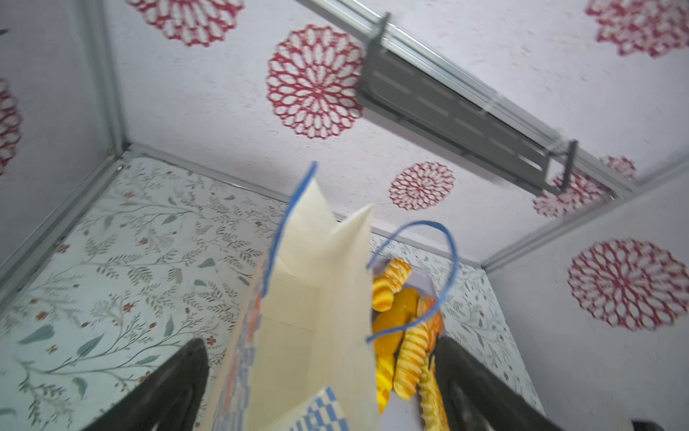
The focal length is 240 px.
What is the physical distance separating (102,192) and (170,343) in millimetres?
309

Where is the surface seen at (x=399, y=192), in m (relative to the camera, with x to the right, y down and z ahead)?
(0.215, -0.057, 0.686)

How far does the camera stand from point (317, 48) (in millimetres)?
435

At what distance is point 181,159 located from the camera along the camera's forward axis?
0.60m

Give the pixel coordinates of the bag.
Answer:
(317, 317)

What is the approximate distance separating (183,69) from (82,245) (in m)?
0.34

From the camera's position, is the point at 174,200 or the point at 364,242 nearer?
the point at 364,242

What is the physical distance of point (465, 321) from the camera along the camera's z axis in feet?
2.26

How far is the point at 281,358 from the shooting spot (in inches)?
17.05

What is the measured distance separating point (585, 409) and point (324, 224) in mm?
832

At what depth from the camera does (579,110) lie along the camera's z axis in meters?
0.49

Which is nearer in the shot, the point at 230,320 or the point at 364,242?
the point at 364,242

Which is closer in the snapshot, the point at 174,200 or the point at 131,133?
the point at 174,200

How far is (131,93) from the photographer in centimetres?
50.0

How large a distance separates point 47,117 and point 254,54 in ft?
1.15

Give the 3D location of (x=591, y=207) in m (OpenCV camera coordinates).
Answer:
(0.746, -0.016, 0.671)

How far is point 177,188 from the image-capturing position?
53.9 cm

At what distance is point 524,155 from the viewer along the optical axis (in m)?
0.51
